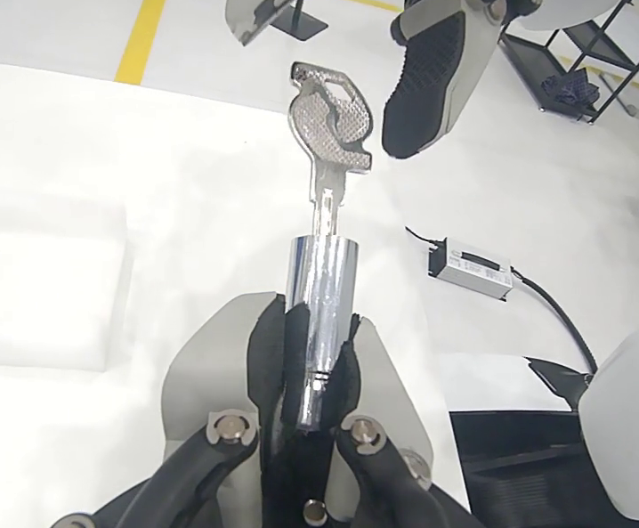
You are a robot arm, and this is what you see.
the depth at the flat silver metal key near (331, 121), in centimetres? around 14 centimetres
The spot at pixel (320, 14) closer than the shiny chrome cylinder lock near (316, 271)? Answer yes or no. no
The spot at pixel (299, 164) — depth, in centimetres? around 62 centimetres
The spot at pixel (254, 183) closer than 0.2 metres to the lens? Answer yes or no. no
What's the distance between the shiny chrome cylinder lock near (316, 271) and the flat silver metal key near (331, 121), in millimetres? around 48 millimetres
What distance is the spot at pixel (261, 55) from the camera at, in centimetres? around 210 centimetres
